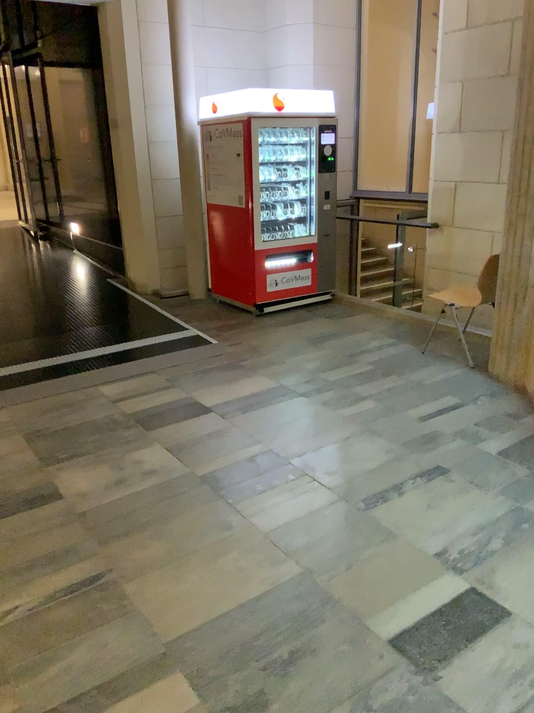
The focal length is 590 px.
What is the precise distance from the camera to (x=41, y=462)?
3166 mm

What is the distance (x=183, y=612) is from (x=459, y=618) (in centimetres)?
96

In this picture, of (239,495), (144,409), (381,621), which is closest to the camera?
(381,621)

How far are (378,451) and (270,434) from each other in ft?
2.07

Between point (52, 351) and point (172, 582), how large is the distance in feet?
9.83

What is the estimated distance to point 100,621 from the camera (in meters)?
2.08

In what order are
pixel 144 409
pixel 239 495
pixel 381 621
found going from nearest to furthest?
pixel 381 621 < pixel 239 495 < pixel 144 409

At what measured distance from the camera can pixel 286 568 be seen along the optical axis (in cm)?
232

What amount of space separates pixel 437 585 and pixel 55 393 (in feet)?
9.40

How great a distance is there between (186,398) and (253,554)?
1691 millimetres

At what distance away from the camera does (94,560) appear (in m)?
2.39

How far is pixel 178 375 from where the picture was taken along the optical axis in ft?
14.2

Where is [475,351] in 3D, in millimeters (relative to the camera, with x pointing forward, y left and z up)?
(4559, -1617, -17)

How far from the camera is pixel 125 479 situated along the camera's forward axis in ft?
9.80

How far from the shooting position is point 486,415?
11.7 ft

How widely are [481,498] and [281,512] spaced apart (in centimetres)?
92

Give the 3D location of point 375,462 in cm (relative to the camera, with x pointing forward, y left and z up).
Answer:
(308, -57, -59)

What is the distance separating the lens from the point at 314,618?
2.06 metres

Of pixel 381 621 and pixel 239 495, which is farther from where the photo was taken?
pixel 239 495

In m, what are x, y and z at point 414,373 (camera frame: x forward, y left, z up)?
(4.23, -1.06, -0.18)

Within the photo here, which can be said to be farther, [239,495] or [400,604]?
[239,495]

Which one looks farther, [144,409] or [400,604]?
[144,409]

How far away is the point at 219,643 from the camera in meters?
1.97
